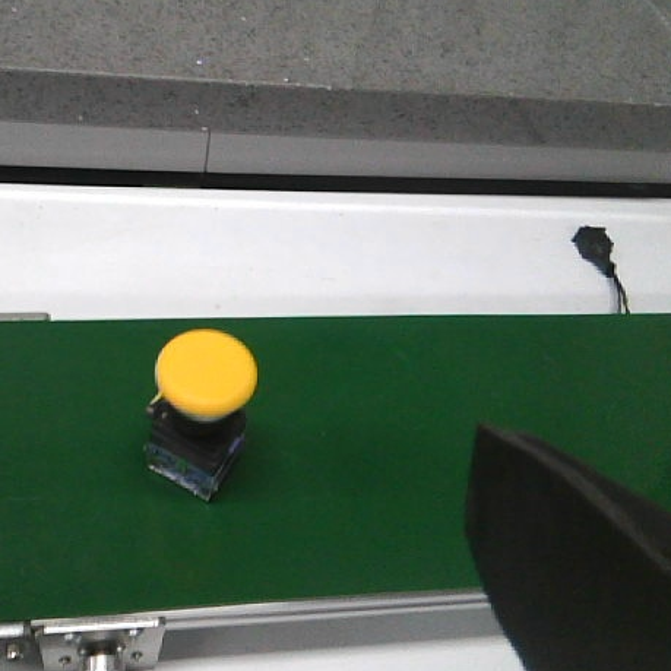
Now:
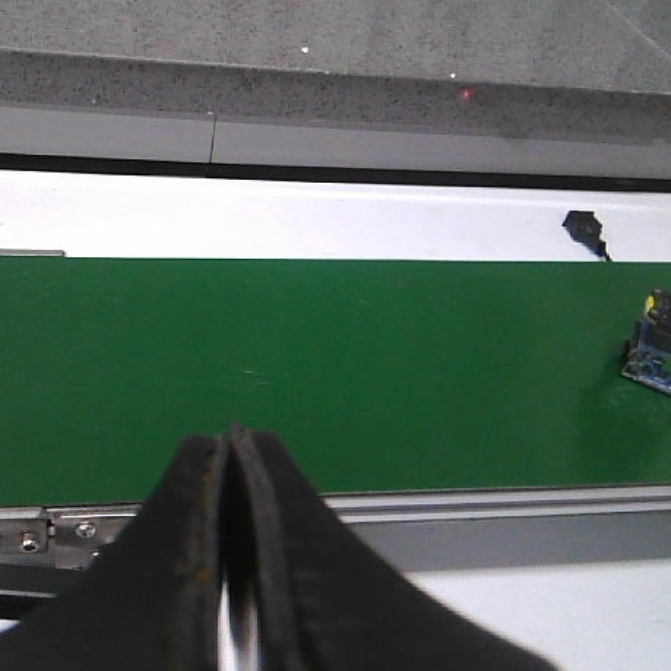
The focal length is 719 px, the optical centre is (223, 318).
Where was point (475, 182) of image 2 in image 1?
[484, 190]
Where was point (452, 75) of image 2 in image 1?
[463, 88]
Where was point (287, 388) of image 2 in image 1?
[273, 476]
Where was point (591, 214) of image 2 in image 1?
[602, 230]
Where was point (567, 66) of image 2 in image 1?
[588, 72]
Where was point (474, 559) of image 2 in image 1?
[459, 633]
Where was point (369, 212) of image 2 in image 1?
[370, 229]
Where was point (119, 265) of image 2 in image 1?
[103, 328]
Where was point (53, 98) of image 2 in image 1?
[37, 115]
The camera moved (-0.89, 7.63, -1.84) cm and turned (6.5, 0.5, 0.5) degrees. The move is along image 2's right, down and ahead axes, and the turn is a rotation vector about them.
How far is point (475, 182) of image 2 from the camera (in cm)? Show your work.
Match in image 1: (484, 190)
Lens distortion: small
Corrected for the turn = (484, 190) rotated by (-6.5, -0.5, -0.5) degrees = (473, 271)
Parallax in y = 271 − 182 = 89 px
Pixels from centre = 271 − 318 = -47 px
Depth = (focal length × move down − pixels from centre × move ahead) / parallax = (719 × 7.63 − (-47) × (-1.84)) / 89 = (5485.97 − 86.48) / 89 = 5399.49 / 89 = 60.7 cm
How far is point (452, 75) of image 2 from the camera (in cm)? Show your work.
Match in image 1: (463, 88)
Lens distortion: small
Corrected for the turn = (463, 88) rotated by (-6.5, -0.5, -0.5) degrees = (448, 174)
Parallax in y = 174 − 75 = 99 px
Pixels from centre = 174 − 318 = -144 px
Depth = (focal length × move down − pixels from centre × move ahead) / parallax = (719 × 7.63 − (-144) × (-1.84)) / 99 = (5485.97 − 264.96) / 99 = 5221.01 / 99 = 52.7 cm
